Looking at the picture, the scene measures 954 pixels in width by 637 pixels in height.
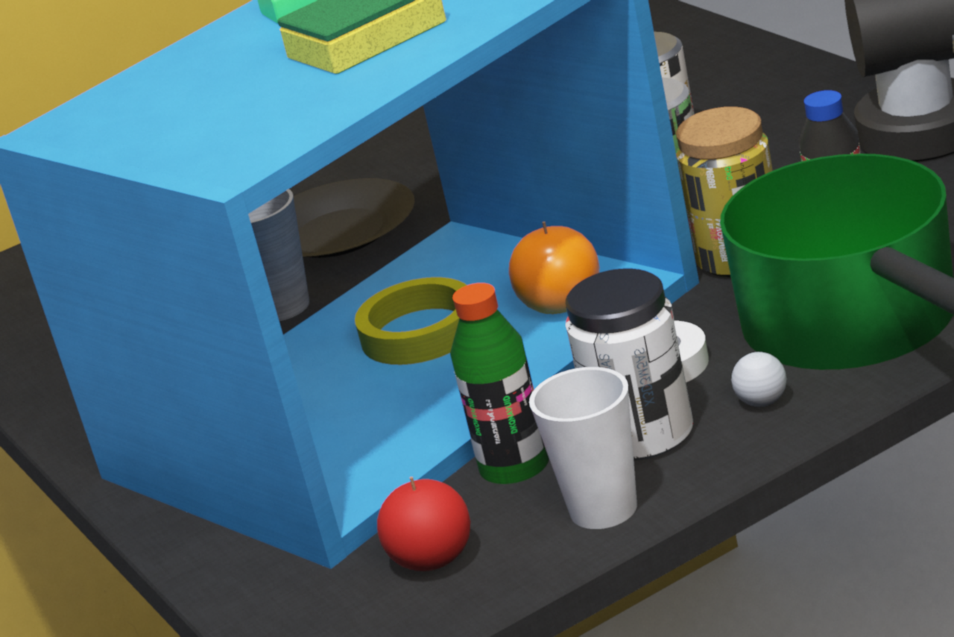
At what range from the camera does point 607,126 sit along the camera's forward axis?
176.5 centimetres

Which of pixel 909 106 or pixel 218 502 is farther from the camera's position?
pixel 909 106

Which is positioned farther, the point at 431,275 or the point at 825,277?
the point at 431,275

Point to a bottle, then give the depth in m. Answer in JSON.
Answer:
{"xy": [495, 388], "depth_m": 1.566}

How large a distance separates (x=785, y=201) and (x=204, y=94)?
1.554 feet

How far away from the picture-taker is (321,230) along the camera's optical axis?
6.669ft

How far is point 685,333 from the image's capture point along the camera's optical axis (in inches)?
66.98

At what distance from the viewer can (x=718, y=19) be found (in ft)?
7.50

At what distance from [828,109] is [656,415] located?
36.0 cm

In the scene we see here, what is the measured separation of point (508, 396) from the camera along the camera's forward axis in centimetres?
157.1

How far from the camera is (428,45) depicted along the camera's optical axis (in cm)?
158.5

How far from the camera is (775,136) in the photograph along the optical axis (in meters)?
2.02

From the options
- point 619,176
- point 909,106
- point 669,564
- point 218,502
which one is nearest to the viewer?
point 669,564

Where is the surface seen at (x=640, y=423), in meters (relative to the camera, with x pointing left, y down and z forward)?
(-0.116, 0.075, 1.574)

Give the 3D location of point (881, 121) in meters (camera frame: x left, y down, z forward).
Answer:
(-0.350, -0.170, 1.916)

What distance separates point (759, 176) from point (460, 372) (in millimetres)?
340

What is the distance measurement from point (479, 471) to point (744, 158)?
1.122 feet

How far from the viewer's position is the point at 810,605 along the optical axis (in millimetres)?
2670
